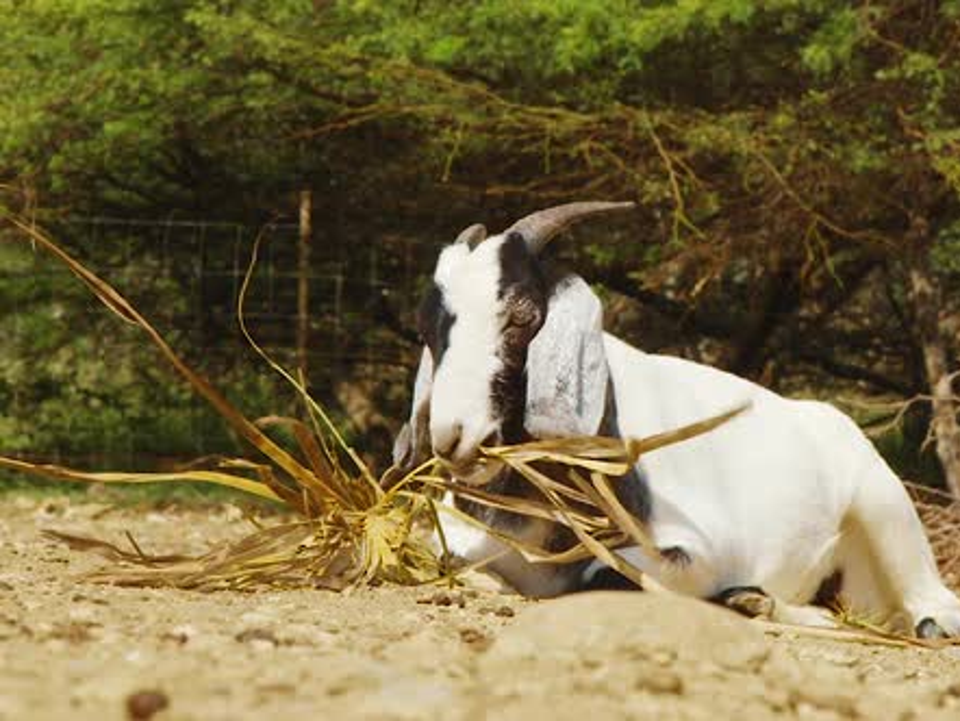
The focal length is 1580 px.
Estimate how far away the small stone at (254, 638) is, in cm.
266.0
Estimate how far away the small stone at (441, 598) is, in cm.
379.7
